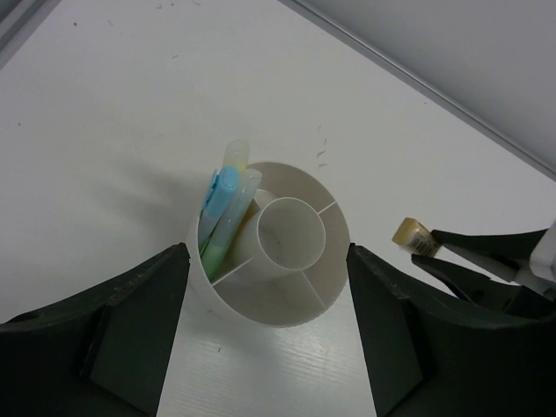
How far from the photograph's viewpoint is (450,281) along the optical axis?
0.722 ft

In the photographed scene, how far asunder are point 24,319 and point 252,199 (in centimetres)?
23.1

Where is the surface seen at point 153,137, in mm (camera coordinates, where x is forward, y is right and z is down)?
(383, -138, -78)

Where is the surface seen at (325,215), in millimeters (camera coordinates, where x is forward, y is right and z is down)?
(344, 48, 7)

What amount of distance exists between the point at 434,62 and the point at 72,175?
1.970 feet

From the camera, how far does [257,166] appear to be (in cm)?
32.2

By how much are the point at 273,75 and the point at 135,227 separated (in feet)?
0.91

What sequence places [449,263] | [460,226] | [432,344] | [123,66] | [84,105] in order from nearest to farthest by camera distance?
[432,344] < [449,263] < [84,105] < [123,66] < [460,226]

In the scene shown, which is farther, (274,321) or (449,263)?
(274,321)

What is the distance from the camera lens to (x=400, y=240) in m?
0.25

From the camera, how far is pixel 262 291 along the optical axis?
0.36 metres

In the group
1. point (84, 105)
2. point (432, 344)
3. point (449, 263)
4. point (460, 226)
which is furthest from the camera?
point (460, 226)

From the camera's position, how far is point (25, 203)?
0.32 m

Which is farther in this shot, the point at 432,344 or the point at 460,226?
the point at 460,226

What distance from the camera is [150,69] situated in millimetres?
406

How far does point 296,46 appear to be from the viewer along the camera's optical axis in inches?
20.08

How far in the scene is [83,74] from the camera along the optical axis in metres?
0.37

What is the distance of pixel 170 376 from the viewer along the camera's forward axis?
0.32 m

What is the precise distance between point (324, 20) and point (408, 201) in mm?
324

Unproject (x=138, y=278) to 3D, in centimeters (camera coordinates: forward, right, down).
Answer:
(10.4, -4.2, 2.1)

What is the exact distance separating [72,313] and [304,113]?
1.439ft

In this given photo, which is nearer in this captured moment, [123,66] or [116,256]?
[116,256]

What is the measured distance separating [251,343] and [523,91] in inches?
25.39
